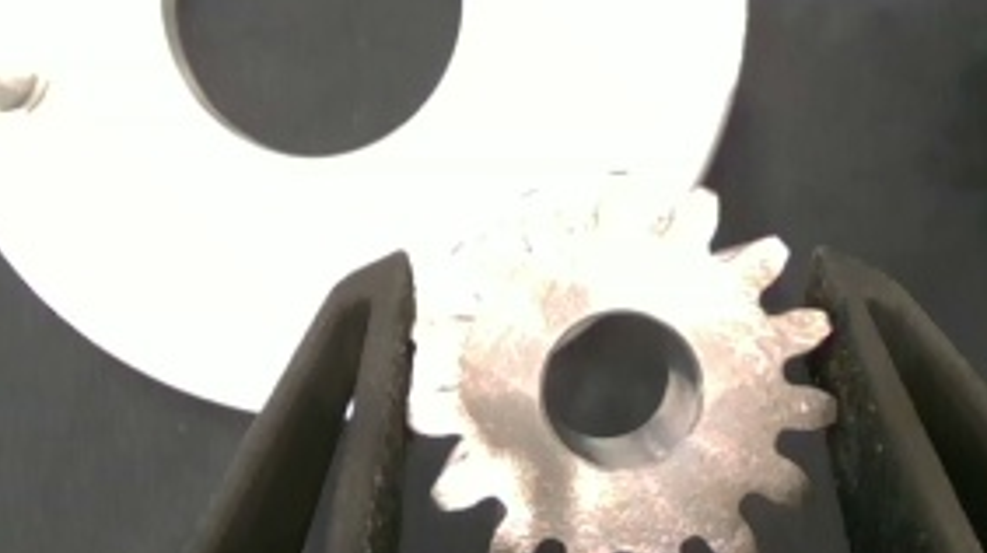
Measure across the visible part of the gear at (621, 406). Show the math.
True size ≈ 3.6 cm
Edge pixels: (621, 180), (621, 551)
Size in the image = 551 - 180 = 371 px
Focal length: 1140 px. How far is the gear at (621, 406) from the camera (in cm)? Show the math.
Distance from the camera = focal length × true size / size in the image = 1140 × 3.6 / 371 = 11.1 cm
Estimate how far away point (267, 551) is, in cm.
9.0
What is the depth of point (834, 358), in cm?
11.2
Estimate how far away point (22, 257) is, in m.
0.191
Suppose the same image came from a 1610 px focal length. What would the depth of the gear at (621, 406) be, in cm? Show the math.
Distance from the camera = focal length × true size / size in the image = 1610 × 3.6 / 371 = 15.6 cm
